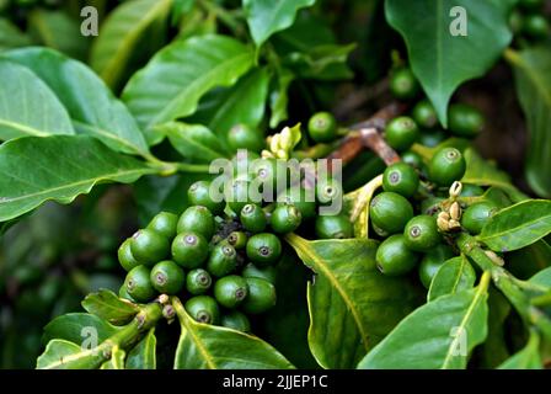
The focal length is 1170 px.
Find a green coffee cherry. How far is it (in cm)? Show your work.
Location: (433, 262)
Opposite edges: (421, 282), (445, 245)
Size in the image = √((445 − 421)² + (282 − 245)²) = 44 px
Real size ≈ 1.6 cm
Depth = focal length × real size / size in the image = 1170 × 1.6 / 44 = 42.5 cm
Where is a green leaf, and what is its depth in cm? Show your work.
Location: (85, 99)
Opposite edges: (19, 49), (148, 154)
Size in the image = √((148 − 19)² + (154 − 49)²) = 166 px
Real size ≈ 7.1 cm
Depth = focal length × real size / size in the image = 1170 × 7.1 / 166 = 50.0 cm
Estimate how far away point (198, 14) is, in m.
0.570
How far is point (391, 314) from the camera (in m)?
0.421
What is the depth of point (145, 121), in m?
0.509
